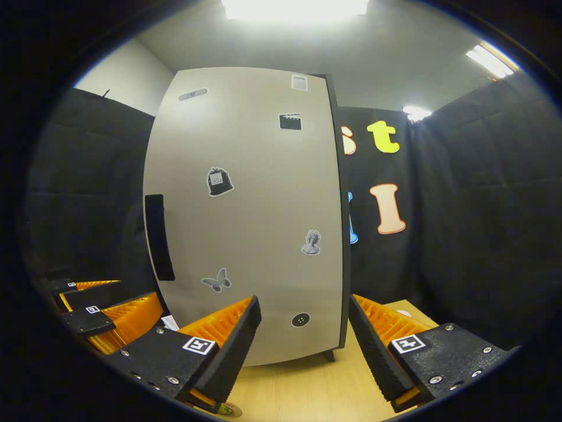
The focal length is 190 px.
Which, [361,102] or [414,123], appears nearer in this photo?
[414,123]

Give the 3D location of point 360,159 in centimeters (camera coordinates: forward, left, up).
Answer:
(101.6, -47.4, 35.6)

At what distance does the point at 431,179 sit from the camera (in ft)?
2.674

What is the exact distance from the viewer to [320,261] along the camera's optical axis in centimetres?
33.0

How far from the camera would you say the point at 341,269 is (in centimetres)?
34.4

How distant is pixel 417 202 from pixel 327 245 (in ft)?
2.978

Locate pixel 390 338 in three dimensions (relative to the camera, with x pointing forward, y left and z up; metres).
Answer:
(0.067, -0.058, -0.081)

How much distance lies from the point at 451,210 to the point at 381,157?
564 millimetres

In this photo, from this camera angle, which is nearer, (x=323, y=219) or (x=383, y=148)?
(x=323, y=219)

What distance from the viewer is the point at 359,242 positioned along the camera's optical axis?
2.914ft

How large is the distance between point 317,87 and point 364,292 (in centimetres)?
100.7

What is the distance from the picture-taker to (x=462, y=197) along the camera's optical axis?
599 mm

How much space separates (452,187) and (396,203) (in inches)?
14.24

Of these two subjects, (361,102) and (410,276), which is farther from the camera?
(361,102)

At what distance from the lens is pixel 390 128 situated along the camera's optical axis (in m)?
1.035

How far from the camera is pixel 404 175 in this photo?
0.943m

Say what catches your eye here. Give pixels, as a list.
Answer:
- table (308, 387)

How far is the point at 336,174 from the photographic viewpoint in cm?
34.2
